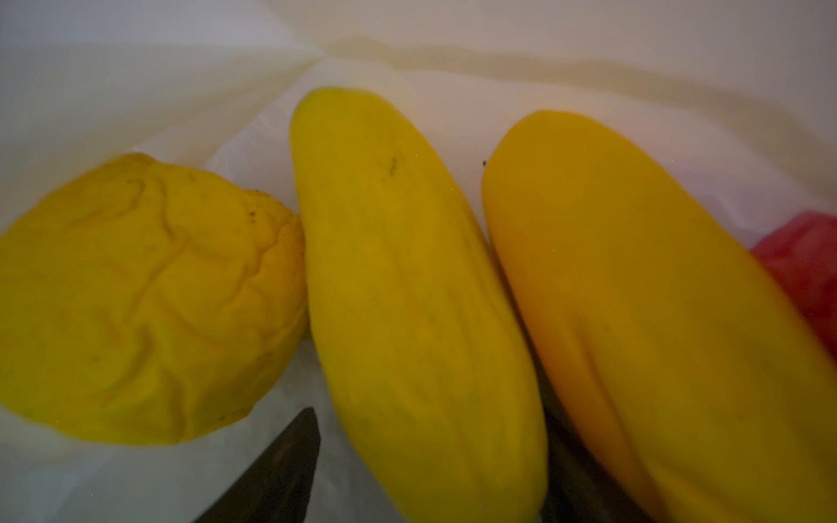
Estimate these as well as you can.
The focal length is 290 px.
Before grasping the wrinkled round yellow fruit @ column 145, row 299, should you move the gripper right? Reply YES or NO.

NO.

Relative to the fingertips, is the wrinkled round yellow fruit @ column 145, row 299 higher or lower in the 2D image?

Higher.

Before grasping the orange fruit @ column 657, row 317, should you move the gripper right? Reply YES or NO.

YES.

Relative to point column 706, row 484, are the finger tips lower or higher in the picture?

Higher.

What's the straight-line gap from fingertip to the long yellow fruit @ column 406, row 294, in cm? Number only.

5.1

